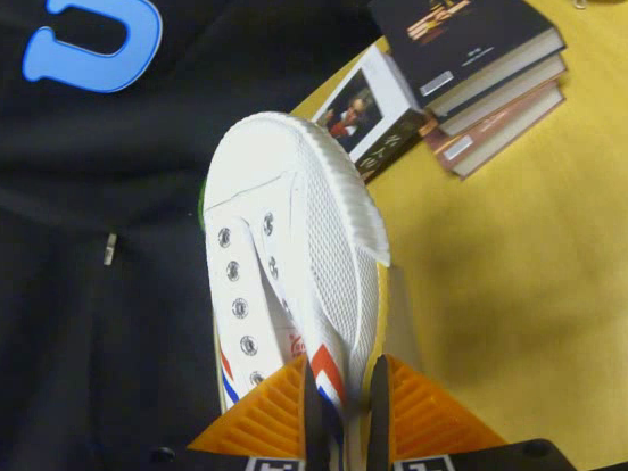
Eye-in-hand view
Input: How far apart are the point at [460, 284] and the point at [485, 361] in real space, point to point?
Output: approx 107 mm
Input: How far away does the point at [141, 172] sit from the point where this was shot?
Output: Roughly 996 mm.
Input: Could you estimate how far the point at [93, 271] is from the camera?
Output: Around 1049 mm.
Input: Which one is more in the foreground, the point at [168, 286] or the point at [460, 284]?
Output: The point at [460, 284] is closest.
